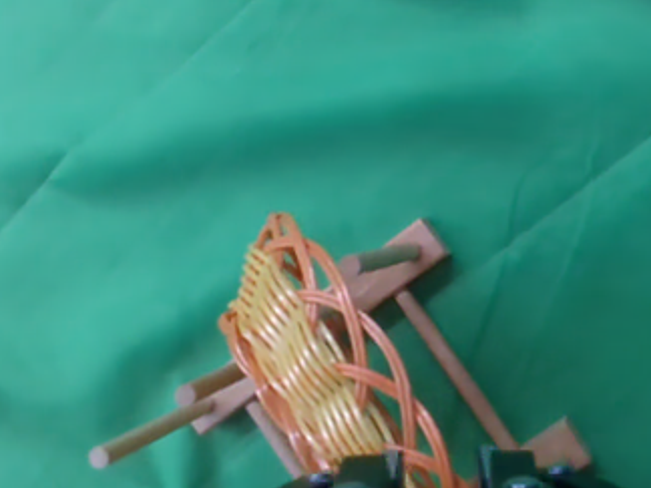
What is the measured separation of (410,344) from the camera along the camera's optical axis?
44.1cm

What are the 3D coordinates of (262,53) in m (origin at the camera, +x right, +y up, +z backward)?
(-0.031, 0.095, -0.457)

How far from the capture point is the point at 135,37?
479mm

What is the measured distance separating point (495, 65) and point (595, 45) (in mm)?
47

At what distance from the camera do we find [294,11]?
17.69 inches

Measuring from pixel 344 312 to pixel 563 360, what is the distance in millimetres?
151

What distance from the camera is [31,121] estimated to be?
0.50 m

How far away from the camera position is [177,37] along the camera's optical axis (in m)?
0.47

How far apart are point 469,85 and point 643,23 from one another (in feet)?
0.28

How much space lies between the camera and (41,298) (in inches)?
20.02

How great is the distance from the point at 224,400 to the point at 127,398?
0.06m

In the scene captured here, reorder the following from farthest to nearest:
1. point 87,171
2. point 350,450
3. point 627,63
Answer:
point 87,171 > point 627,63 > point 350,450

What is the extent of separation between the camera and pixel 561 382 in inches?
16.45

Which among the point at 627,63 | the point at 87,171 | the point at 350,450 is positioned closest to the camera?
the point at 350,450

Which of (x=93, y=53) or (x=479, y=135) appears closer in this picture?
(x=479, y=135)

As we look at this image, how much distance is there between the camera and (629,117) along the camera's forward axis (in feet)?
1.31

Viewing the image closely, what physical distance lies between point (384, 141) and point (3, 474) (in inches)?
10.91

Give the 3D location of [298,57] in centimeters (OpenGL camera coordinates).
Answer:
(-1.3, 9.2, -45.0)

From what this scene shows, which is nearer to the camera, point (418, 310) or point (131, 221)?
point (418, 310)

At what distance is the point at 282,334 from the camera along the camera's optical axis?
33.0 cm

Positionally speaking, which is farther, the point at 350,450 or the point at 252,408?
the point at 252,408

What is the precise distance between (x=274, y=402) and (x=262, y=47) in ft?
0.66

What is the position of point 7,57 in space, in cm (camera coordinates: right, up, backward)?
(-16.5, 9.9, -50.5)
